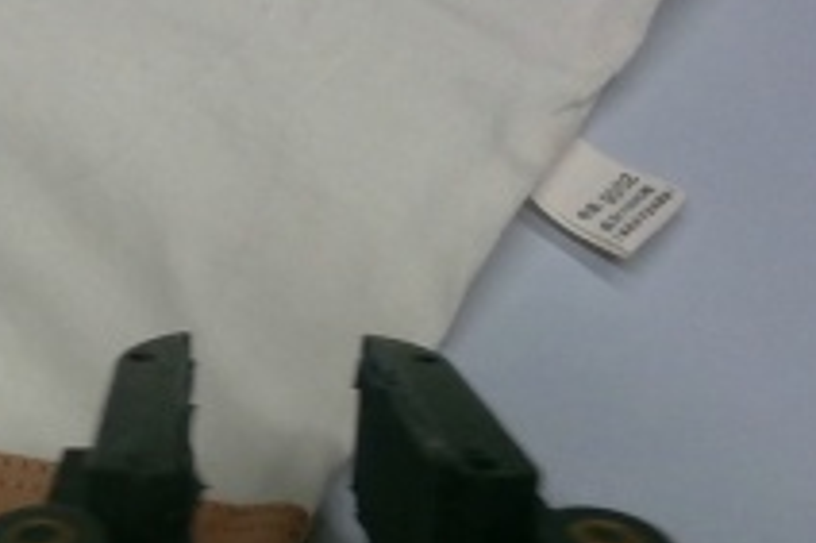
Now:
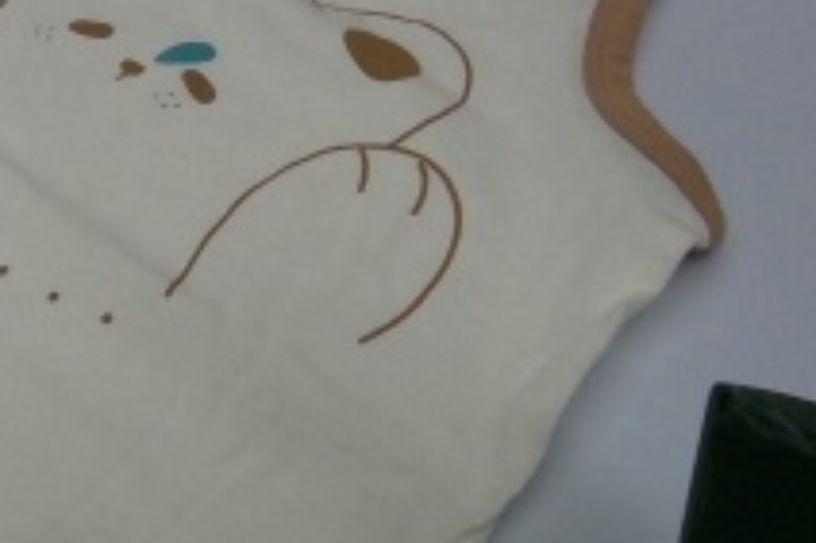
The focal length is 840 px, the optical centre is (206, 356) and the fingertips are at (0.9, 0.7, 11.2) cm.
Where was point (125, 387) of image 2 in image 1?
out of view
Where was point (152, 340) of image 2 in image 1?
out of view
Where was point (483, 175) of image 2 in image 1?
out of view
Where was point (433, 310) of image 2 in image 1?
out of view
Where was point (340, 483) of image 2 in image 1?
[441, 71]
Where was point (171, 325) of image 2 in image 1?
out of view
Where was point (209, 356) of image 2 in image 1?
out of view
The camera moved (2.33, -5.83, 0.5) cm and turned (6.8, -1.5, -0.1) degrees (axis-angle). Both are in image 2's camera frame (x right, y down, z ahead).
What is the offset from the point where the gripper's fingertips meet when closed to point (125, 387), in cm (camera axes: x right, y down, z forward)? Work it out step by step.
In image 1: out of view, so can't triangulate
Depth by eye ≈ 17.1 cm
Right of the camera = (x - centre x) × depth / focal length = (125 - 206) × 17.1 / 840 = -1.6 cm
Down from the camera = (y - centre y) × depth / focal length = (387 - 356) × 17.1 / 840 = 0.6 cm
Offset = (right, down, depth) - fingertips = (-1.6, 0.6, 17.1) - (0.9, 0.7, 11.2) = (-2.5, -0.1, 5.9) cm
Would the fingertips close on that exact spot? no
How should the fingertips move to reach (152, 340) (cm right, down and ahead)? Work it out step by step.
In image 1: out of view, so can't triangulate
Depth by eye ≈ 17.7 cm
Right of the camera = (x - centre x) × depth / focal length = (152 - 206) × 17.7 / 840 = -1.1 cm
Down from the camera = (y - centre y) × depth / focal length = (340 - 356) × 17.7 / 840 = -0.3 cm
Offset = (right, down, depth) - fingertips = (-1.1, -0.3, 17.7) - (0.9, 0.7, 11.2) = (-2.0, -1.0, 6.5) cm
Would the fingertips close on that exact spot? no
